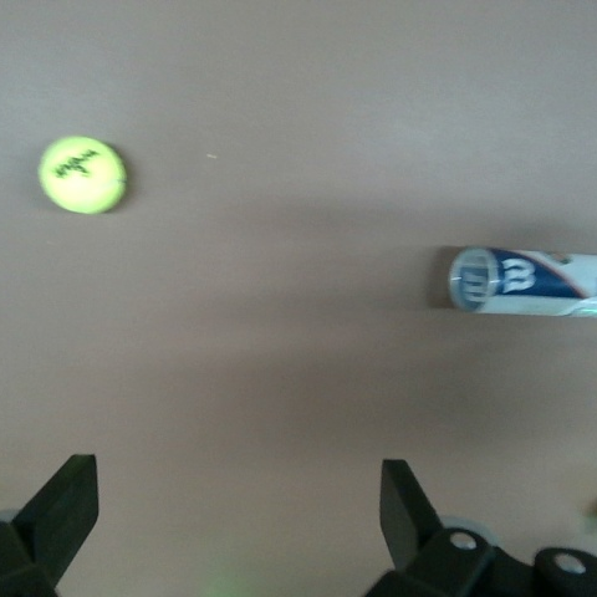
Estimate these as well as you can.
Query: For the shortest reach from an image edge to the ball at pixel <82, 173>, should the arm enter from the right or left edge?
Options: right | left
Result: left
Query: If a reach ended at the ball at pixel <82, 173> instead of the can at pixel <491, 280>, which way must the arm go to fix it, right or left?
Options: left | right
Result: right
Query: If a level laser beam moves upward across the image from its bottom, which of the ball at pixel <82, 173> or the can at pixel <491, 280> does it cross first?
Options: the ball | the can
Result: the can
